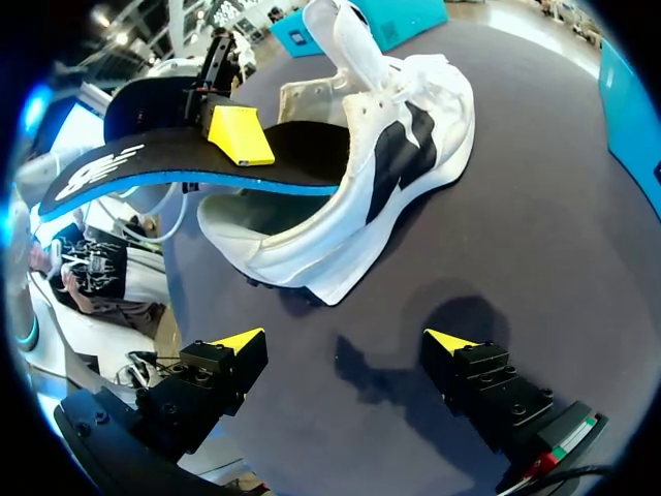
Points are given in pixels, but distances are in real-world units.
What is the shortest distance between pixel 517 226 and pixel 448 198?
0.223ft

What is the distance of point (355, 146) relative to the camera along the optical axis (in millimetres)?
96

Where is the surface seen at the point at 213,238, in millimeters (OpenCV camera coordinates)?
(-70, -8, 100)

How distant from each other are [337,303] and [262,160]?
13.6 cm

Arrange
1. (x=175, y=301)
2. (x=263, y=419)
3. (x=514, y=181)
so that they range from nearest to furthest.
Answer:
(x=514, y=181) → (x=263, y=419) → (x=175, y=301)

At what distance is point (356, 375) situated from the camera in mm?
164

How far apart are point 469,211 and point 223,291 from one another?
0.986 ft

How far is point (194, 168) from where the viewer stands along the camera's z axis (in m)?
0.066

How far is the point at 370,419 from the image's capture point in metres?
0.147

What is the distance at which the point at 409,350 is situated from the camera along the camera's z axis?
0.504 feet

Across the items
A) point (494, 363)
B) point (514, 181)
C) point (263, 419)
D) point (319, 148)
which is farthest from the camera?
point (263, 419)

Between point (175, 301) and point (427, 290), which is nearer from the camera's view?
point (427, 290)

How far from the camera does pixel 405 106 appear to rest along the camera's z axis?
0.115m

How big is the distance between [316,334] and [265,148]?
0.159 meters

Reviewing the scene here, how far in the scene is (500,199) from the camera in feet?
0.495

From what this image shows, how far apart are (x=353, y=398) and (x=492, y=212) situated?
0.200 metres

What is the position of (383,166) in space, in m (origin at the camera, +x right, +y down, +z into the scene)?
(0.021, -0.048, 0.112)

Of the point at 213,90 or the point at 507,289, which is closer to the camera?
the point at 213,90

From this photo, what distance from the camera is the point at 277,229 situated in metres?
0.124

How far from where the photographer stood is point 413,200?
184 millimetres

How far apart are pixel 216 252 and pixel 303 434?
0.892ft

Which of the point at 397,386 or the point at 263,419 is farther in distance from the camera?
the point at 263,419

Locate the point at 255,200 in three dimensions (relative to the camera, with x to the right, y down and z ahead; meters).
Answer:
(-0.057, -0.034, 0.126)
